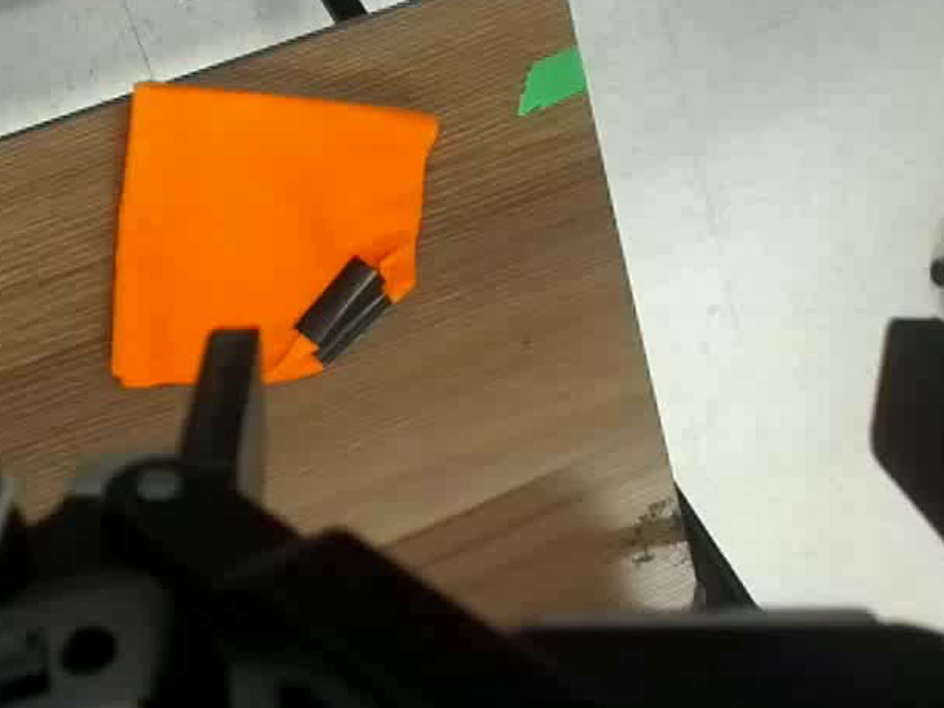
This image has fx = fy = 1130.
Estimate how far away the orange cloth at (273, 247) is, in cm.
58.2
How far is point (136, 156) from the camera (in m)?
0.548
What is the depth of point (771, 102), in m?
1.440
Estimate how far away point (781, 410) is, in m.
1.572
